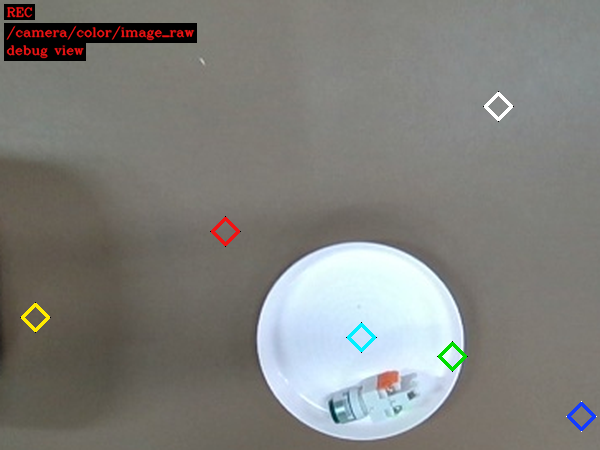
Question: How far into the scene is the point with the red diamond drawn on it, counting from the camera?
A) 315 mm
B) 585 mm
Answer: B)

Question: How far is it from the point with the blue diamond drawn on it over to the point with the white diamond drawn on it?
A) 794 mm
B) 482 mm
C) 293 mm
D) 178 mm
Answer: C)

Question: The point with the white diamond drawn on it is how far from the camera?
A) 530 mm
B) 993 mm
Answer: A)

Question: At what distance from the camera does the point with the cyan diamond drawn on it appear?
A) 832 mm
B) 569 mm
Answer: B)

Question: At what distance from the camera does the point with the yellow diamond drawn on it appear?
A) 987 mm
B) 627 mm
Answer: B)

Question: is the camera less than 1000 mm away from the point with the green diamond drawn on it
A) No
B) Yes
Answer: B)

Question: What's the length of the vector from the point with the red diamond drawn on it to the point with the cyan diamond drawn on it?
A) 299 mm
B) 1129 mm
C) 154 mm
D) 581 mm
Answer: C)

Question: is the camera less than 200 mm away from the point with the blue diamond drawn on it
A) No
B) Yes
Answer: A)

